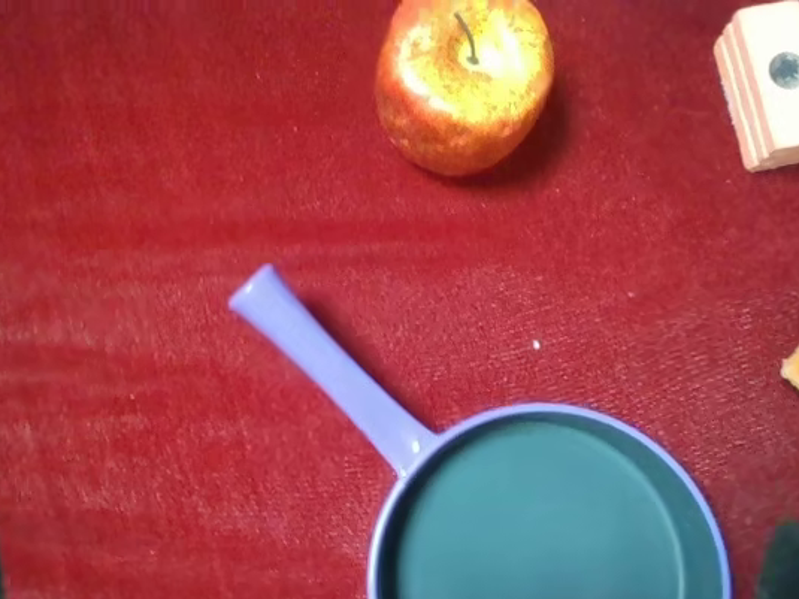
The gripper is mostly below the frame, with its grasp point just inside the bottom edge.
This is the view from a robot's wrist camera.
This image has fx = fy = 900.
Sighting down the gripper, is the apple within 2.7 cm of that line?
no

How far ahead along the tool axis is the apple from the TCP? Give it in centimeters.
About 28.2 cm.

